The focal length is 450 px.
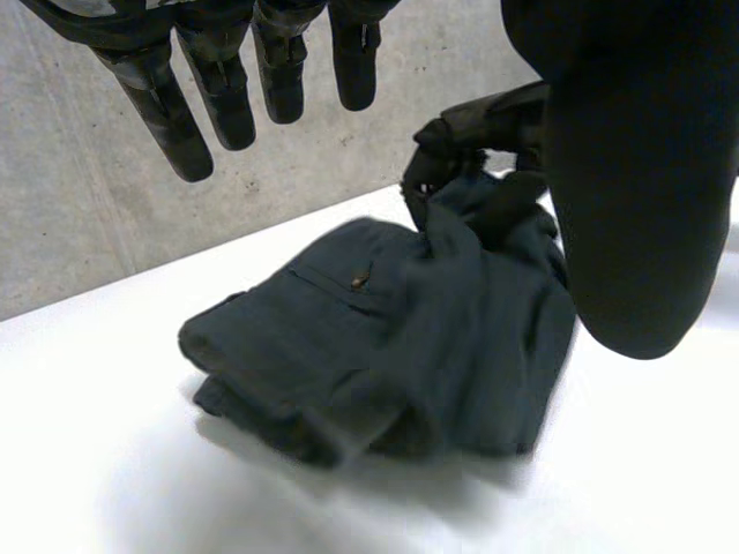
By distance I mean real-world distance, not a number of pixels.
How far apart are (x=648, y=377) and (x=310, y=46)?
70.6cm

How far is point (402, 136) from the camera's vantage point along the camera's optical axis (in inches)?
36.14

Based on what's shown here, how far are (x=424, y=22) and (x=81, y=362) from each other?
847 millimetres

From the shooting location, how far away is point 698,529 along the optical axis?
0.183 m

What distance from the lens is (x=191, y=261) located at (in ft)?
2.149

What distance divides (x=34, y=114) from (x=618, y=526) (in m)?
0.683

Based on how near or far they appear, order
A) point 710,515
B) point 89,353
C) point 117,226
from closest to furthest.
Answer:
point 710,515 → point 89,353 → point 117,226

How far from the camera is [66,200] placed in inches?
22.56

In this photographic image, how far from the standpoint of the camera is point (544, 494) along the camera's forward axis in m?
0.208

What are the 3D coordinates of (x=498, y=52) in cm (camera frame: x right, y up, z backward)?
(29.9, 53.6, -105.6)

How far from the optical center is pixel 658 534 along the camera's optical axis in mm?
183

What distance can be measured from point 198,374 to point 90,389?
0.297 feet

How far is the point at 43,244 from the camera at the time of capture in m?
0.568

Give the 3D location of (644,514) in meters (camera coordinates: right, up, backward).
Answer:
(0.117, -0.100, -0.192)

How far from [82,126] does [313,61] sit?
370mm

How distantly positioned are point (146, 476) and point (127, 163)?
486mm

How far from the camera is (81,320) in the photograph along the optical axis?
20.05 inches

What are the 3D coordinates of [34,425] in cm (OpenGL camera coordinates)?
(-24.5, -10.5, -32.6)

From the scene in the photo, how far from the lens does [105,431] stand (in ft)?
1.003

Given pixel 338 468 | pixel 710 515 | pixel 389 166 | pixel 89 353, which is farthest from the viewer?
pixel 389 166

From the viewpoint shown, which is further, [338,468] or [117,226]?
[117,226]

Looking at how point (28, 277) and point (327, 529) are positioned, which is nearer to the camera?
point (327, 529)

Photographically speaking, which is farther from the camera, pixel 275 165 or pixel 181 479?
pixel 275 165
